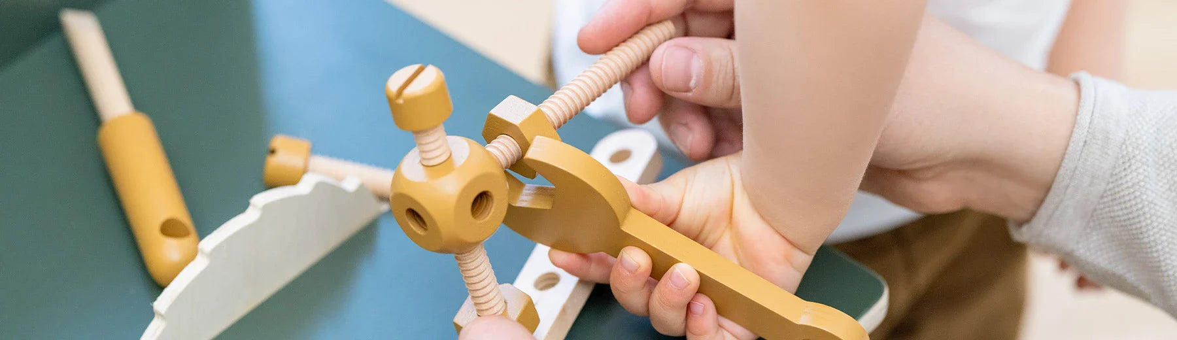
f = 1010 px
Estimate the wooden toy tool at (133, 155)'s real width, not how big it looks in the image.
31 millimeters

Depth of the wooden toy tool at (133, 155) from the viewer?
535 millimeters

